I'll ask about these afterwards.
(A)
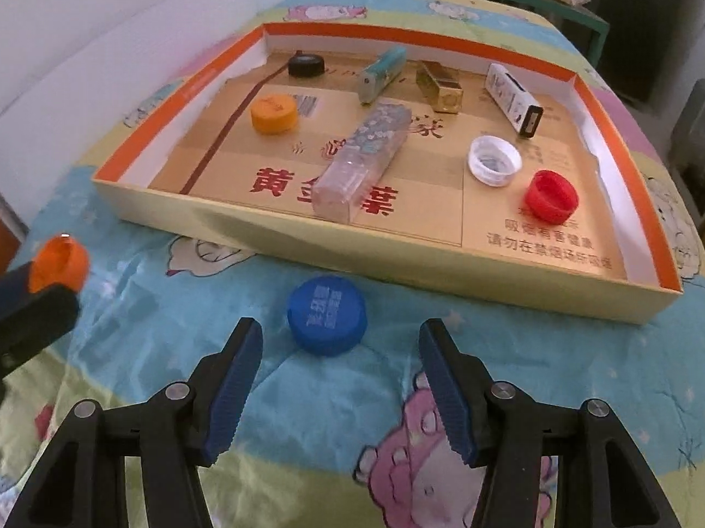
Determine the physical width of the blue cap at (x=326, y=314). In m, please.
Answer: Something like 0.029 m.
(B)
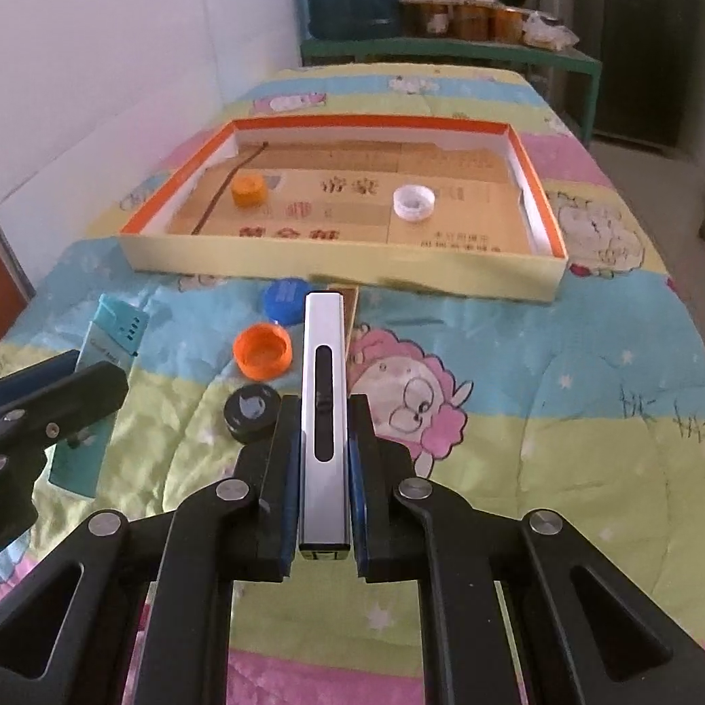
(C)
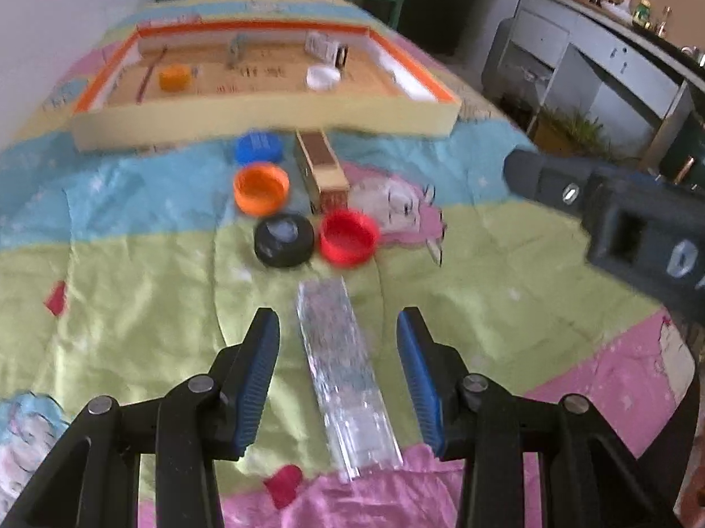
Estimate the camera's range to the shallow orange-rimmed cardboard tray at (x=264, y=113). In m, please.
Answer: It's roughly 0.222 m from the lens.
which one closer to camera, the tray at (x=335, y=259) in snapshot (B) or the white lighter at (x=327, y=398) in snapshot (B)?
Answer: Looks like the white lighter.
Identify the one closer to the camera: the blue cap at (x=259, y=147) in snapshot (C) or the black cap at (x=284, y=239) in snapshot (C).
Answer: The nearer one is the black cap.
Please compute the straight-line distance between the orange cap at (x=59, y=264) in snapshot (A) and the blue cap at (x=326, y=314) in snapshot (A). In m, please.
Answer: Approximately 0.112 m.
